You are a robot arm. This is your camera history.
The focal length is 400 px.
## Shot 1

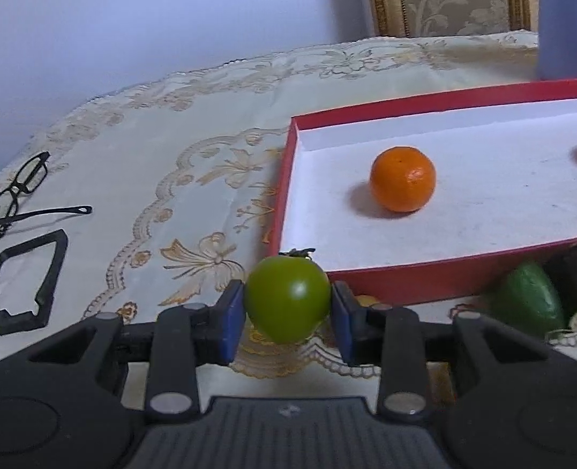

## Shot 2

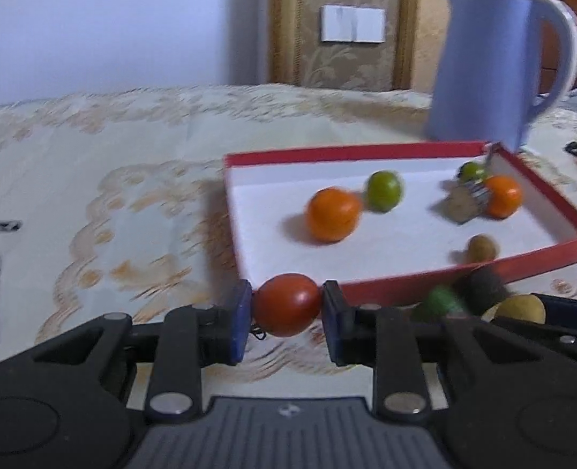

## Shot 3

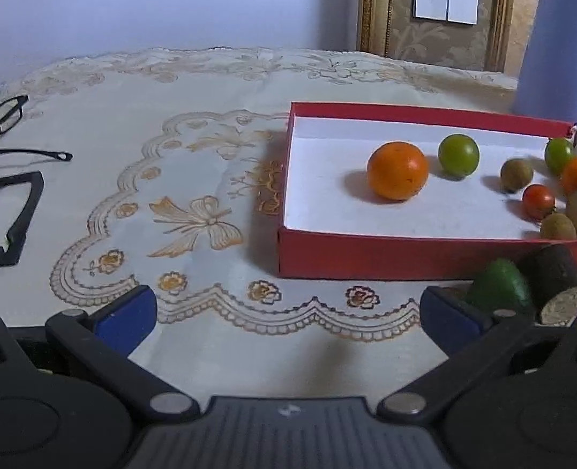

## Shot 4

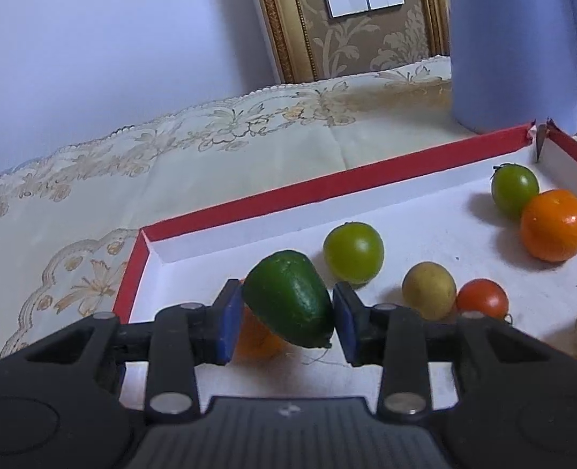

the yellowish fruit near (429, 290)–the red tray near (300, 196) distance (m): 0.119
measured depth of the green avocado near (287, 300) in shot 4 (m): 0.140
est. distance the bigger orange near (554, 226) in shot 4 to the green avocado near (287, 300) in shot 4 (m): 0.154
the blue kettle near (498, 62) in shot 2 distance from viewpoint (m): 0.410
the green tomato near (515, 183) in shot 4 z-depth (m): 0.219
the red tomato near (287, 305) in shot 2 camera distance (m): 0.135
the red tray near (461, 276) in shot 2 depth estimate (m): 0.251
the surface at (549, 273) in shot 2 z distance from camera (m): 0.291
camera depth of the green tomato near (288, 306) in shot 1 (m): 0.133
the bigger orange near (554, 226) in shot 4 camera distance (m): 0.184
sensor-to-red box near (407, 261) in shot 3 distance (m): 0.207
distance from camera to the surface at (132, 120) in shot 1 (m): 0.533
